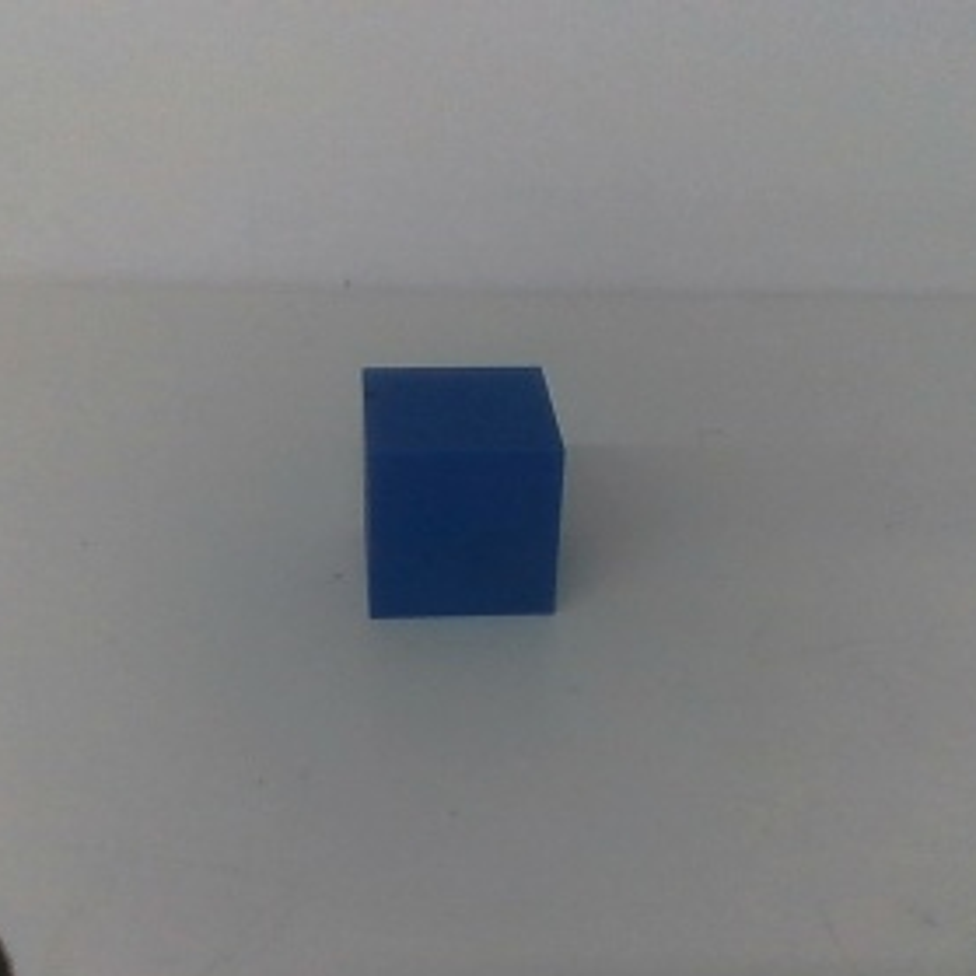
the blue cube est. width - 5.1 cm
